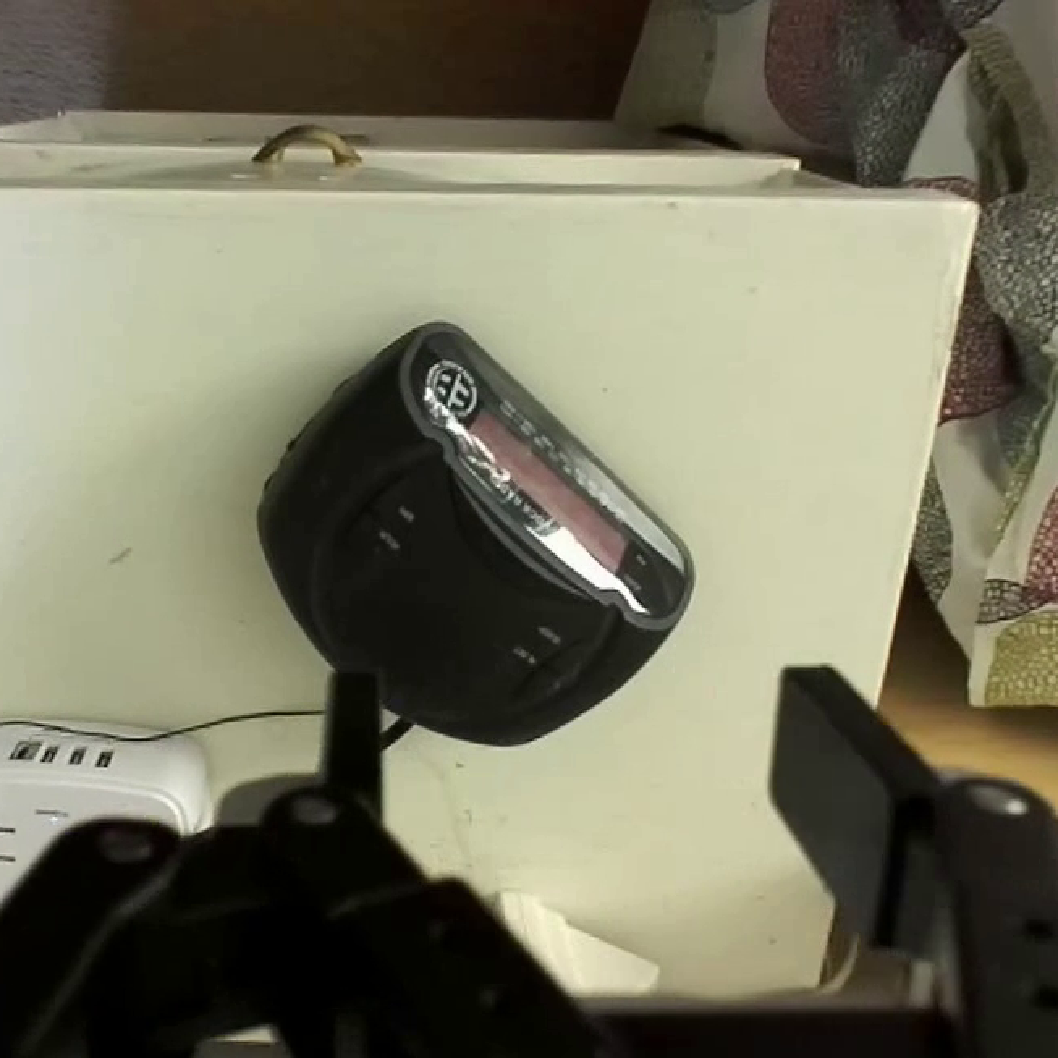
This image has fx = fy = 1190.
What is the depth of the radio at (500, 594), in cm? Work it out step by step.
Real size ≈ 13.6 cm
Edge pixels: (312, 416), (609, 698)
Apparent size = √((609 − 312)² + (698 − 416)²) = 410 px
Depth = focal length × real size / apparent size = 1190 × 13.6 / 410 = 39.5 cm
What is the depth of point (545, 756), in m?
0.460
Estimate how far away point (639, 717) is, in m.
0.451
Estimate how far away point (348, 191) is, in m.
0.377
